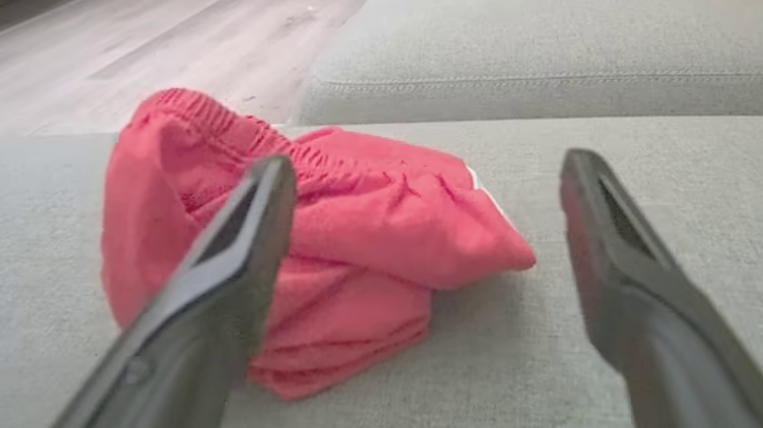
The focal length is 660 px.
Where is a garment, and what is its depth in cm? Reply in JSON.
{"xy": [402, 230], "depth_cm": 22.7}
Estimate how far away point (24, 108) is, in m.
1.694
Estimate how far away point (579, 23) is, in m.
0.691
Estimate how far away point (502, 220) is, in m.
0.235
